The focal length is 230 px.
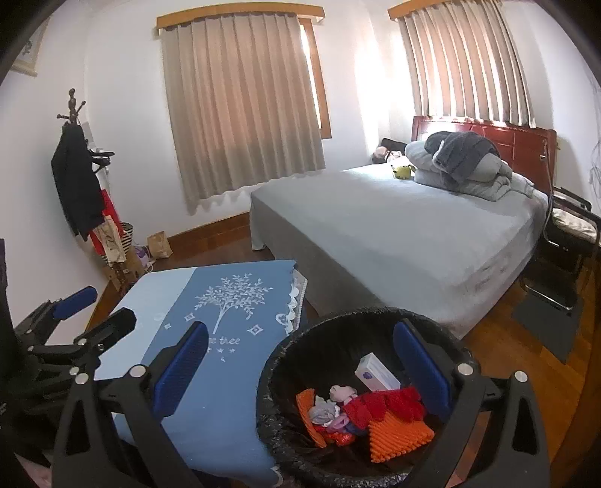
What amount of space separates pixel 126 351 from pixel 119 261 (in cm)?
131.0

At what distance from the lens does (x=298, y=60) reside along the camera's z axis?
71.92 inches

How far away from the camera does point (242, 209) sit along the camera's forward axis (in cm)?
239.0

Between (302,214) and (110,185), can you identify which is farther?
(110,185)

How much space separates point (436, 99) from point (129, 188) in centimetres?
337.3

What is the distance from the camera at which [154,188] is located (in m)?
1.887

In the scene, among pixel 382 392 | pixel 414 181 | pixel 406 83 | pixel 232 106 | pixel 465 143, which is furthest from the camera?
pixel 406 83

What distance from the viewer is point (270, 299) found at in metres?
0.524

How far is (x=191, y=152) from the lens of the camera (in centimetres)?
185.6

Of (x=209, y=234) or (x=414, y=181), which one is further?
(x=209, y=234)

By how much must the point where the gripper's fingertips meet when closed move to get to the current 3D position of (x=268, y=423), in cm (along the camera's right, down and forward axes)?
(-4.6, 18.6, 11.6)

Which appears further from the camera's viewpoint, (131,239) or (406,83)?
(406,83)

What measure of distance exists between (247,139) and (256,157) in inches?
8.23

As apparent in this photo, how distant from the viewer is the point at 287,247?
129.4cm

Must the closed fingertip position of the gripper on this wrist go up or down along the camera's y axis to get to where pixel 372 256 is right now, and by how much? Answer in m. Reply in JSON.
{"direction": "up", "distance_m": 0.036}

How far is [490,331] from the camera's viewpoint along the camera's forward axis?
793mm

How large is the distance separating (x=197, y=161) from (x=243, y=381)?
2.100 metres

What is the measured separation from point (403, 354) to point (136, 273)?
2227mm

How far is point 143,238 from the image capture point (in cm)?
203.3

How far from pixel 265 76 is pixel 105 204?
1.885 metres

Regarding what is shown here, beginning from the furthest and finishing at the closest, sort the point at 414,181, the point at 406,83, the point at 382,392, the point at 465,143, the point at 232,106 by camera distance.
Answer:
the point at 406,83 → the point at 232,106 → the point at 414,181 → the point at 465,143 → the point at 382,392

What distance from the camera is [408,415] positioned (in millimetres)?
275

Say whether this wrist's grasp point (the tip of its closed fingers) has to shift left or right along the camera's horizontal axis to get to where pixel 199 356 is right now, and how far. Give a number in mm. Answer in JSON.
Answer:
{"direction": "left", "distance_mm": 54}

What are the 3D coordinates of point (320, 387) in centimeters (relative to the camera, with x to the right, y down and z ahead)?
(3.8, 26.5, 41.1)

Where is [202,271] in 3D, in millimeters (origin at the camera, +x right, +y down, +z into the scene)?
(-313, 50, 681)

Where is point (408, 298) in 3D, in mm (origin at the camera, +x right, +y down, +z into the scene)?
(272, 108, 537)

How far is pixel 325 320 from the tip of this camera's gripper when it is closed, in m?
0.303
